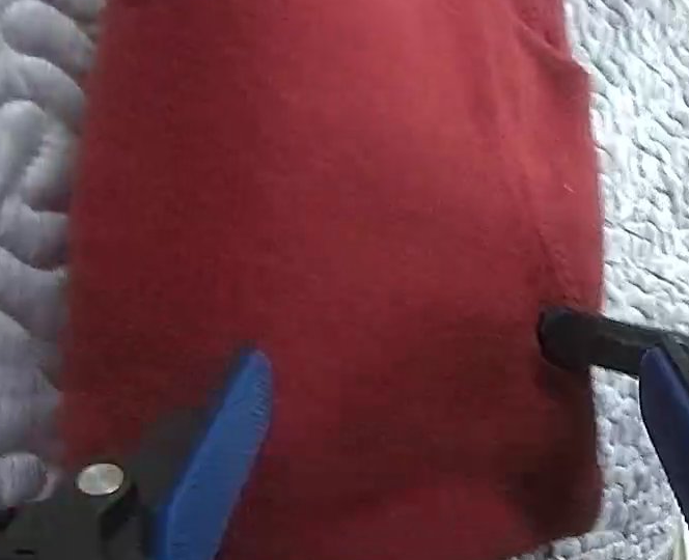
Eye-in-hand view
The spot at pixel [371, 203] sits 173 millimeters from the camera.
The spot at pixel [645, 156] sits 415 millimeters from the camera.
The spot at pixel [149, 100] sits 140 millimeters from the camera.
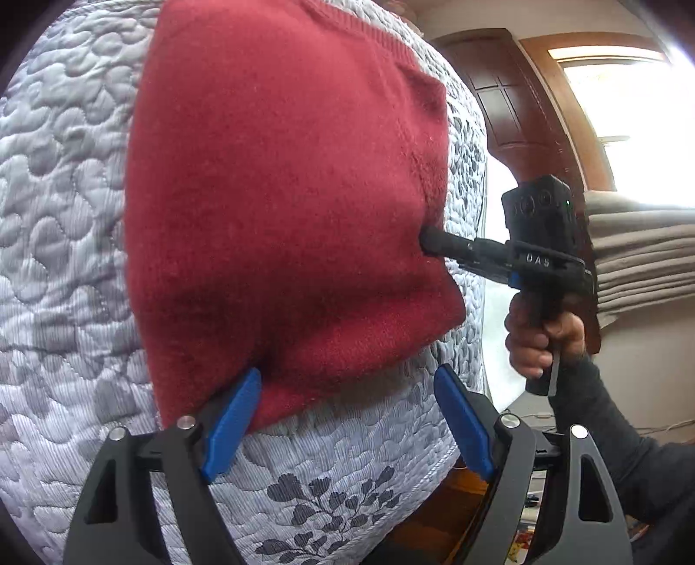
The dark wooden door located at [508, 100] sits 846 millimeters from the camera.
The red knitted garment located at [282, 196] sits 110 millimeters from the camera.
The spot at pixel [227, 254] sits 100 millimeters from the camera.
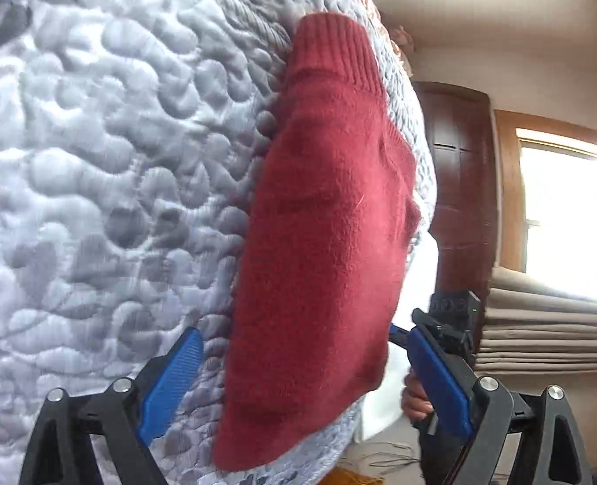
The spot at pixel [201, 66] sits 110 millimeters from the camera.
The spot at pixel [263, 352] sits 138 millimeters from the camera.
The folded red sweater located at [327, 252] sits 134 millimeters from the camera.
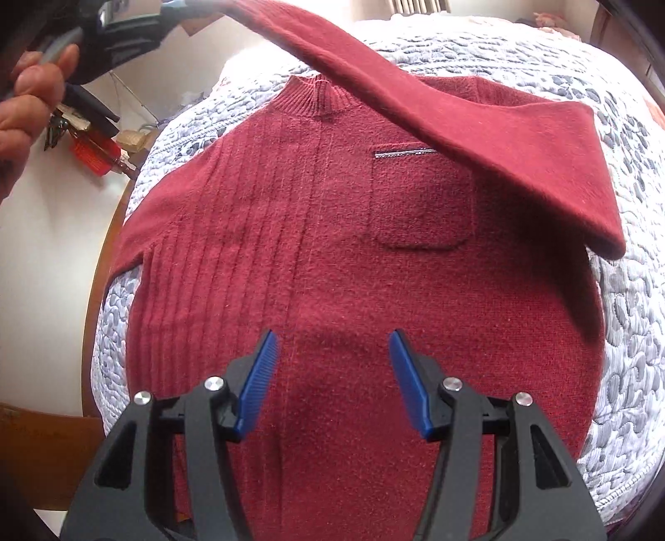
The spot at pixel [134, 193] sits 383 millimeters from the camera.
The chest pocket located at [419, 199] sits 184 millimeters from the camera.
The spot at pixel [426, 275] sits 166 millimeters from the camera.
